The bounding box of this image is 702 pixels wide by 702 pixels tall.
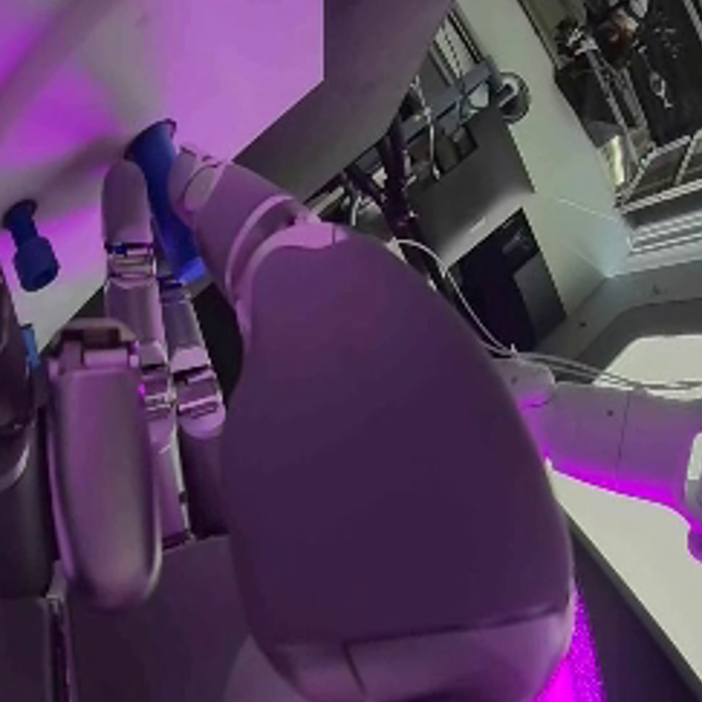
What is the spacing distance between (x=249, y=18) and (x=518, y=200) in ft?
5.051

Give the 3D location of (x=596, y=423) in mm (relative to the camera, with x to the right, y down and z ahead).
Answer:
(274, 67, 395)

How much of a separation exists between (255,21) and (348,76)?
0.153 m

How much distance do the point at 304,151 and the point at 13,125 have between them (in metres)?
0.307

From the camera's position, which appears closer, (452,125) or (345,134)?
(345,134)

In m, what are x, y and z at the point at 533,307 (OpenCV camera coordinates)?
(1.440, -0.244, 2.936)

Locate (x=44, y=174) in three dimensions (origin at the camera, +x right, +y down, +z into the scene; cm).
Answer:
(-8.7, -4.1, 8.3)

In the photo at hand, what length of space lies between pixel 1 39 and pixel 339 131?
361 mm

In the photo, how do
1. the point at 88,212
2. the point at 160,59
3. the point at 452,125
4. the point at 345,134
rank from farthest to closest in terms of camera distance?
the point at 452,125, the point at 345,134, the point at 88,212, the point at 160,59

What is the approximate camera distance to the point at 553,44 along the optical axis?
2.573 meters

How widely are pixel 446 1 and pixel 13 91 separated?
295mm

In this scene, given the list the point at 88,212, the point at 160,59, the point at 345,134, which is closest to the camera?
the point at 160,59

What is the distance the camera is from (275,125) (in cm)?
22.9

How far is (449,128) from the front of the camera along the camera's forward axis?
1.420 meters

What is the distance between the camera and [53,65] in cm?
5.8

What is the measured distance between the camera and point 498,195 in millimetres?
1435

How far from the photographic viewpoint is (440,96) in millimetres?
1335

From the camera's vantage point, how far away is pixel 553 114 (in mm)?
2722

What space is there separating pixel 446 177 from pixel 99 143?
1486 millimetres

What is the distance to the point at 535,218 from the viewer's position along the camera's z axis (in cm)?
286.6

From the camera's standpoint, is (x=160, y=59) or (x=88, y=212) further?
(x=88, y=212)

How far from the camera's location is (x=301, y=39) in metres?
0.152

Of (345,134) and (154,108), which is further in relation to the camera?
(345,134)
